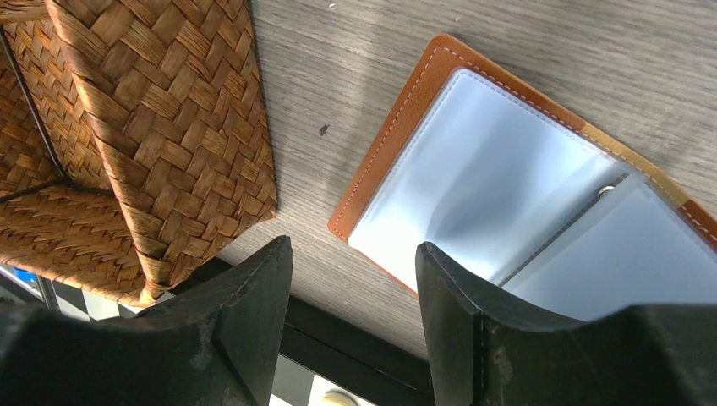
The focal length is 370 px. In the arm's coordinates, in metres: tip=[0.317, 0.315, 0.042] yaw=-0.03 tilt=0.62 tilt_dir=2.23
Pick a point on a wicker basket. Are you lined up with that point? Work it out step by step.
Wicker basket: at (140, 69)
Where the gripper would land if it went straight down: (378, 218)
Gap right in the picture ≈ -0.058 m
Gap up in the picture ≈ 0.068 m
Picture right, in the arm's axes = (cos(yaw), sin(yaw)) = (cos(-0.03), sin(-0.03)) = (1.000, -0.030)
Picture up, in the arm's axes = (-sin(yaw), cos(yaw)) = (0.030, 1.000)
Move = gap right × picture right + gap up × picture up = -0.058 × (1.000, -0.030) + 0.068 × (0.030, 1.000) = (-0.056, 0.070) m
Goal = tip + move = (0.317, 0.315) + (-0.056, 0.070) = (0.261, 0.385) m
Distance to move = √((-0.056)² + 0.070²) = 0.090 m
Lined up (within 0.02 m)? 0.090 ≥ 0.02, so no
